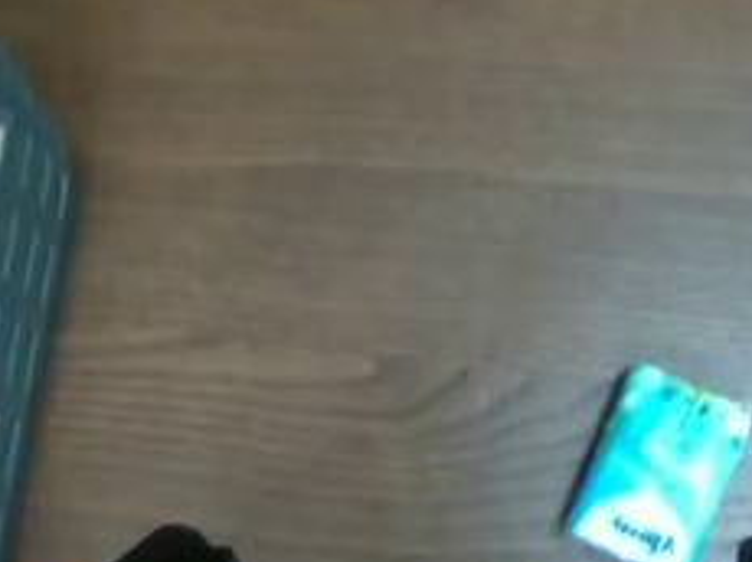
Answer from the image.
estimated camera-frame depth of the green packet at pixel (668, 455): 42.1 cm
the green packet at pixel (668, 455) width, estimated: 5.1 cm
